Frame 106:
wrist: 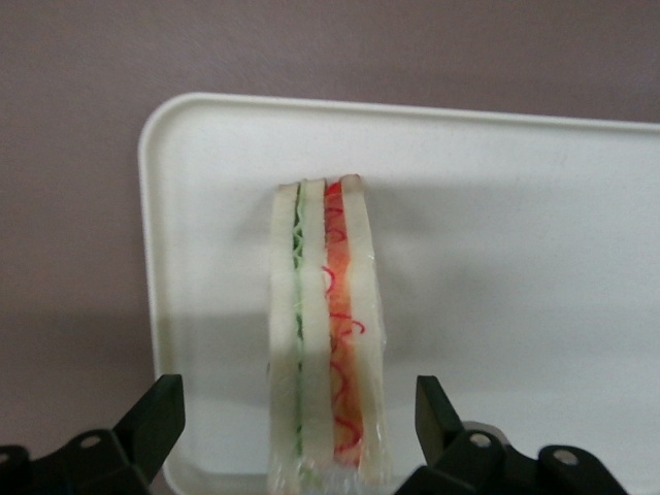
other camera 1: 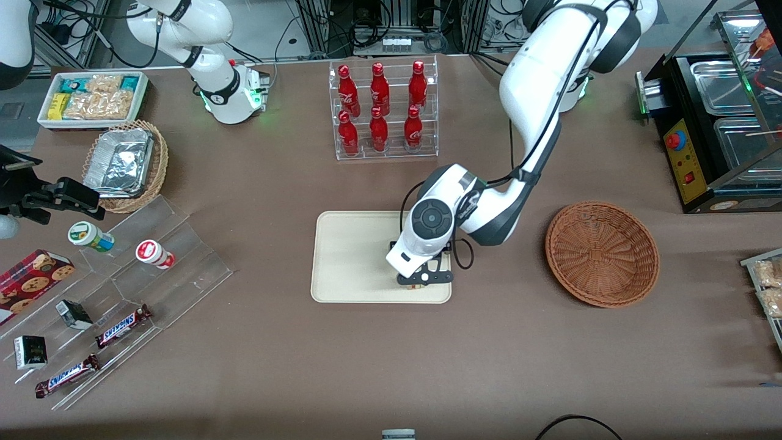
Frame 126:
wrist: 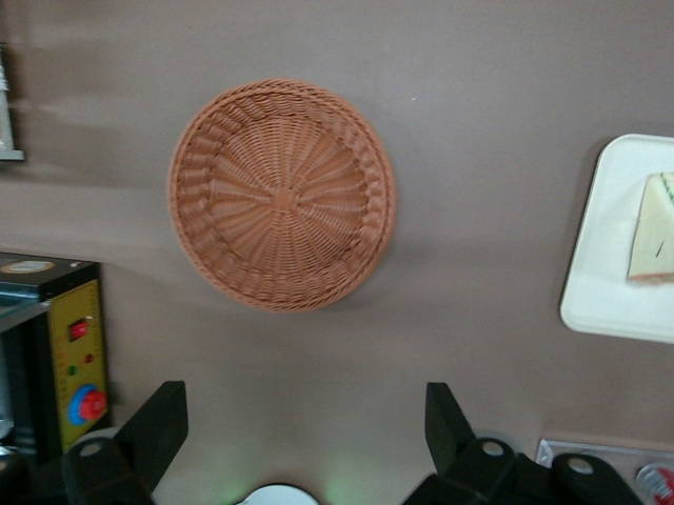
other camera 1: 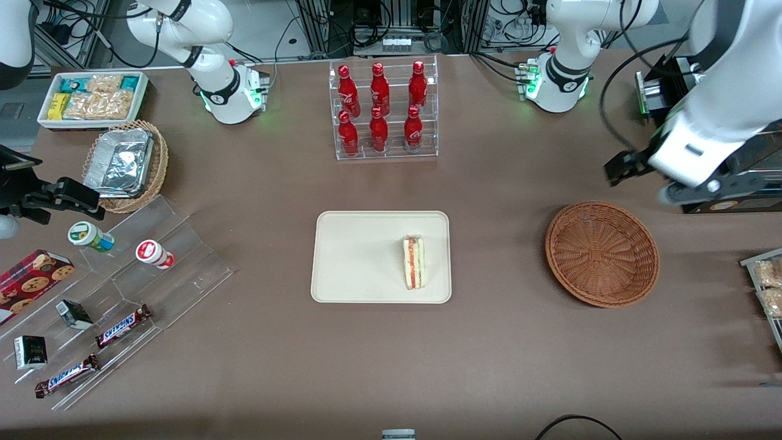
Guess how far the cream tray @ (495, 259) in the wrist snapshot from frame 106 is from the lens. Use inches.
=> 9.5
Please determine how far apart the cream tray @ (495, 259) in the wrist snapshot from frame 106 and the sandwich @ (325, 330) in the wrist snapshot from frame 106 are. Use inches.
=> 5.4
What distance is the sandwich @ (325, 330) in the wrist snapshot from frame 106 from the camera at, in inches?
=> 6.1
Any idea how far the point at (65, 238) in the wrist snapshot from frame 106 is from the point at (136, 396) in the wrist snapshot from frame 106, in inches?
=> 4.4
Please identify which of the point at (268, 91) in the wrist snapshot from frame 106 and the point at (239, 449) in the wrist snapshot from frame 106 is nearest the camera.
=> point at (268, 91) in the wrist snapshot from frame 106
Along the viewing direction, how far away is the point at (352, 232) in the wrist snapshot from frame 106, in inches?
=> 6.8
